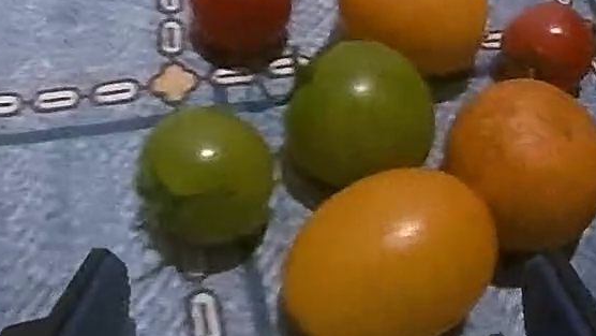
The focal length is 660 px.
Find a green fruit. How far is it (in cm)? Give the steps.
Location: (360, 110)
Opposite edges: (285, 130), (430, 90)
Size in pixels = √((430 − 285)² + (130 − 90)²) = 150 px
Real size ≈ 3.3 cm
Depth = focal length × real size / size in pixels = 660 × 3.3 / 150 = 14.5 cm
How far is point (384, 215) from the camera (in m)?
0.119
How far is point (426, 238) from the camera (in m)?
0.116
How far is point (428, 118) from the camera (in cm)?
14.6
